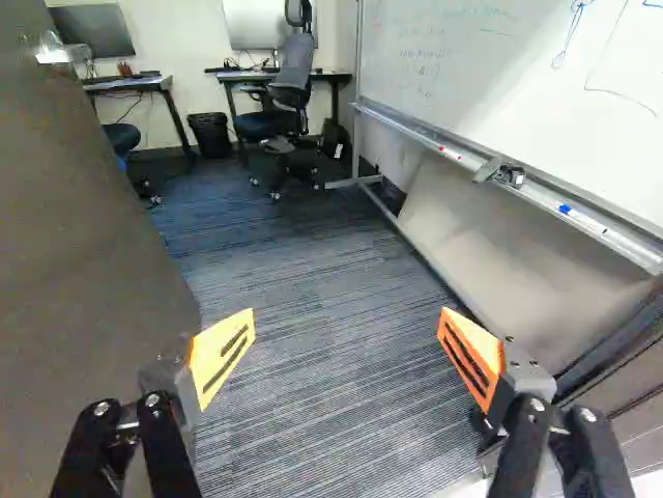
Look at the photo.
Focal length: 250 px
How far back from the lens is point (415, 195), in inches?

I'd estimate 61.1 inches.

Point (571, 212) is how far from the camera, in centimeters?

About 65.3 centimeters.

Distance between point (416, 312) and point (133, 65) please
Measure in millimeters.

About 3223 millimeters, straight-line.

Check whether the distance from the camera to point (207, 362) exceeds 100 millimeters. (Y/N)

Y.

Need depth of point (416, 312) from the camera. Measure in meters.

It's about 1.242 meters away.

